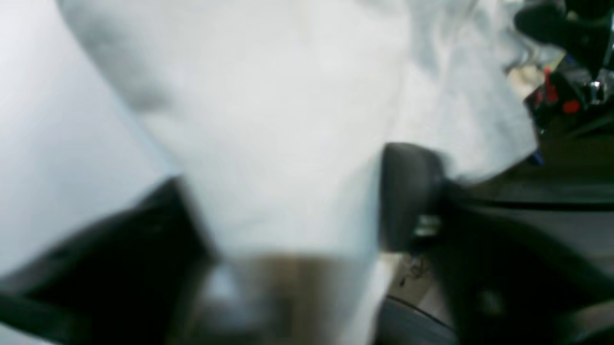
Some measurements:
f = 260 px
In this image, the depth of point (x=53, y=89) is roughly 7.2cm.
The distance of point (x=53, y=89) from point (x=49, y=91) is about 0.1cm.
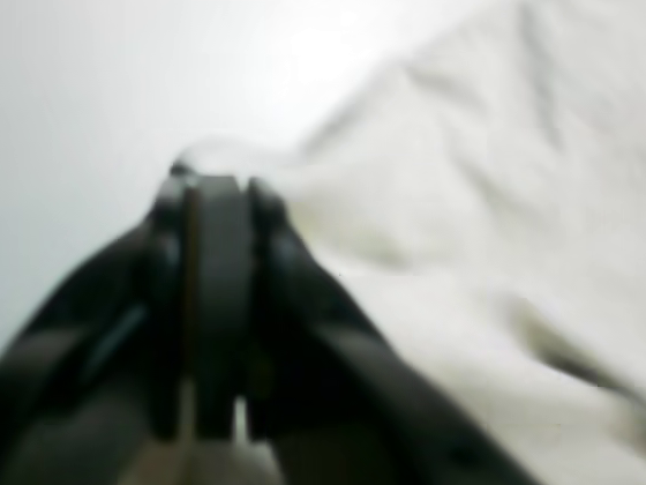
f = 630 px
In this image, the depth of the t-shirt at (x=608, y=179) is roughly 26.8cm.
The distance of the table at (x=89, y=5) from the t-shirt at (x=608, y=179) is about 20.9cm.
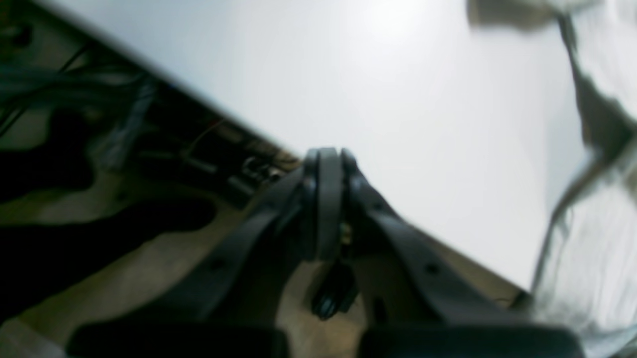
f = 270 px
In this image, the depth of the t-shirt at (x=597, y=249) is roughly 18.4cm.
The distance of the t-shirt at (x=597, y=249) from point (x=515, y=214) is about 7.1cm.
